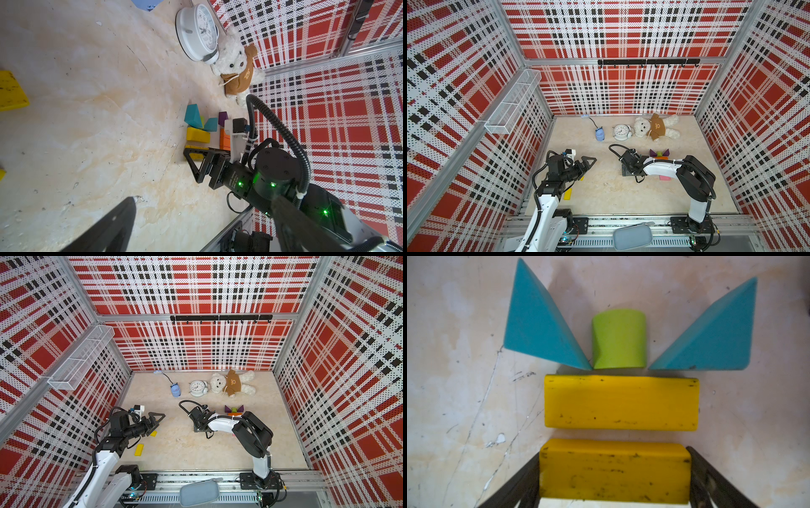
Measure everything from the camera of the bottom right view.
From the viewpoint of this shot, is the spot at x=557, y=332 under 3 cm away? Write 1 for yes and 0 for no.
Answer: 0
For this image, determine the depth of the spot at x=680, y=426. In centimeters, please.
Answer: About 8.3 cm
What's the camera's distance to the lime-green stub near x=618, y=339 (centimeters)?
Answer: About 8.1 cm
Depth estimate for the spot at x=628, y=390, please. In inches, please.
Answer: About 3.2 in
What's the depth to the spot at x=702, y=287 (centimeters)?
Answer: About 9.4 cm
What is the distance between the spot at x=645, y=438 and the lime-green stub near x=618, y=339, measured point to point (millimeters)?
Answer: About 65 mm
